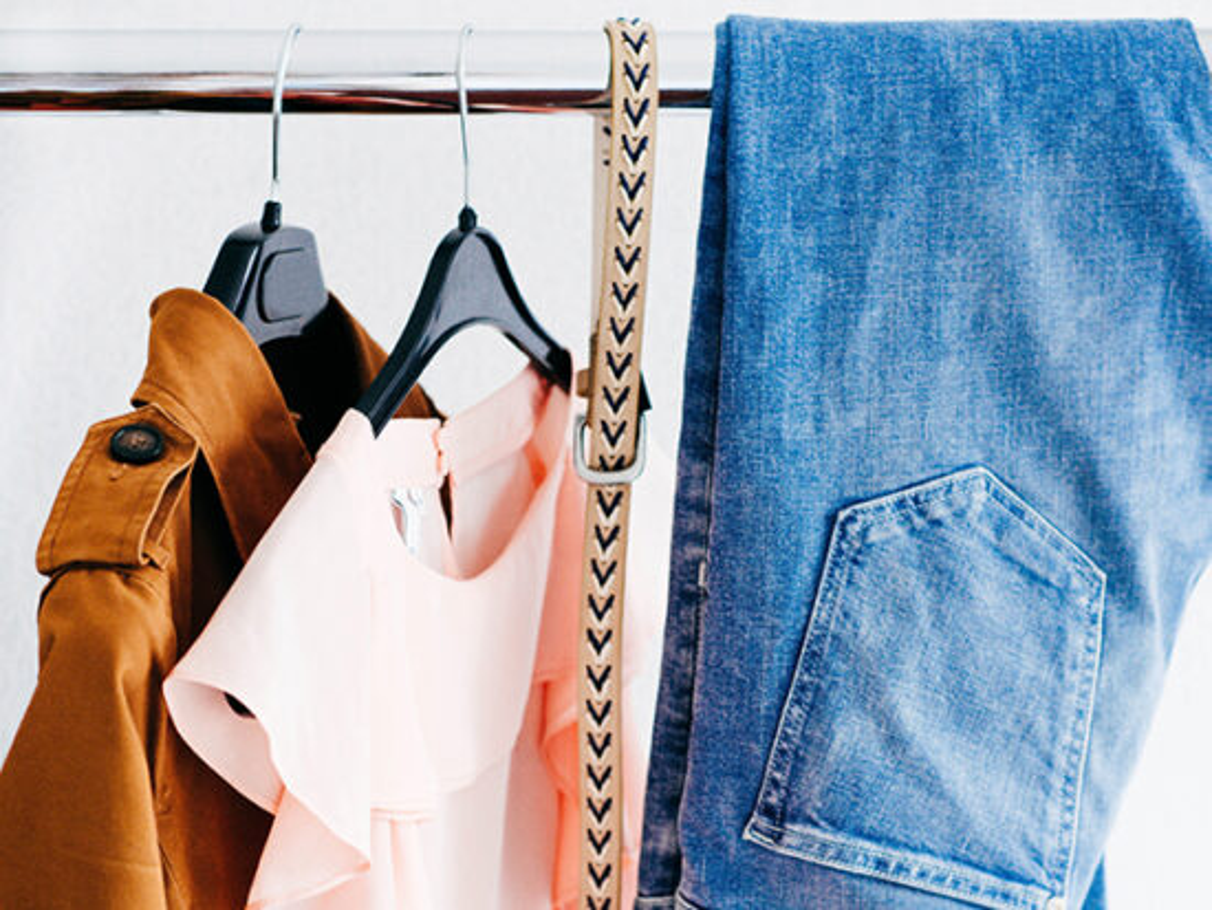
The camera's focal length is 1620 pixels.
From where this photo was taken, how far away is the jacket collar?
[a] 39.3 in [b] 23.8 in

b

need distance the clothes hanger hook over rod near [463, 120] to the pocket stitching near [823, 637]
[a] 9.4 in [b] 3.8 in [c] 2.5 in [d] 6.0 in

a

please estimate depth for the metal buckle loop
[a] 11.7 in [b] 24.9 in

b

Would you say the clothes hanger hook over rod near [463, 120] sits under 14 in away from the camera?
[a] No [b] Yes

a

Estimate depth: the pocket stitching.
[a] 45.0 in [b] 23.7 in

b

